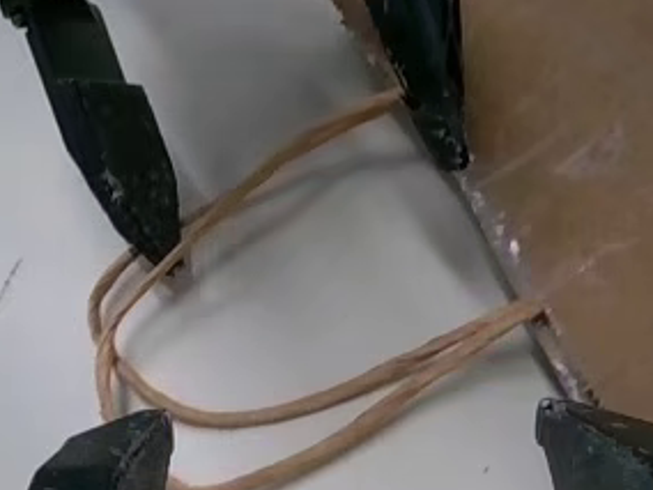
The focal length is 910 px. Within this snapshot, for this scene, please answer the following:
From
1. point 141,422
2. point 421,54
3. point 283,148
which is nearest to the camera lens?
point 141,422

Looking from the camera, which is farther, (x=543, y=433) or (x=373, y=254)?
(x=373, y=254)

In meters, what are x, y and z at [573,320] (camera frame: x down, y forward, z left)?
(0.016, 0.184, -0.049)

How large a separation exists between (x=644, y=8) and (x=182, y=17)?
0.14 metres

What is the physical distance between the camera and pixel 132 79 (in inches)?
10.55

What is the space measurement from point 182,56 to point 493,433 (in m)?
0.15

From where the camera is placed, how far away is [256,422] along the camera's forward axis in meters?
0.19

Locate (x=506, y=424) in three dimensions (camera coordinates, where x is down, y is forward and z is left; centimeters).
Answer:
(3.7, 18.5, -3.7)

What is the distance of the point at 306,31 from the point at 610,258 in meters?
0.13

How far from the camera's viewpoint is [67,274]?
0.22 meters

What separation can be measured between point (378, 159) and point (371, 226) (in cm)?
2.2

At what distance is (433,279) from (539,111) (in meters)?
0.04

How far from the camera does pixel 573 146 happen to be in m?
0.19

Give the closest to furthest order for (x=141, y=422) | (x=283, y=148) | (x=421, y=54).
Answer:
(x=141, y=422), (x=421, y=54), (x=283, y=148)

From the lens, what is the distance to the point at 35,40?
0.701 ft

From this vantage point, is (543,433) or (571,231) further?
(571,231)

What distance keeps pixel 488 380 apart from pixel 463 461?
0.02 metres

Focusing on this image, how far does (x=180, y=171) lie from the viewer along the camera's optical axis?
0.24 meters

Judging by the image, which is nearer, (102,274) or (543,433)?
(543,433)

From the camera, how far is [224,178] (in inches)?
9.43

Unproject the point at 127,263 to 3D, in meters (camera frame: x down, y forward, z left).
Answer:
(0.005, 0.223, 0.049)

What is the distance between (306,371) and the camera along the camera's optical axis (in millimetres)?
199

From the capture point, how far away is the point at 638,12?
18.6cm
